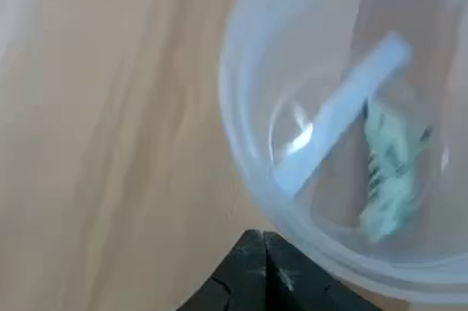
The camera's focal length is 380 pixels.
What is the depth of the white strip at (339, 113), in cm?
15.0
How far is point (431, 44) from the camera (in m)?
0.160
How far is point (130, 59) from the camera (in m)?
0.152
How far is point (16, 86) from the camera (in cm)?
14.8
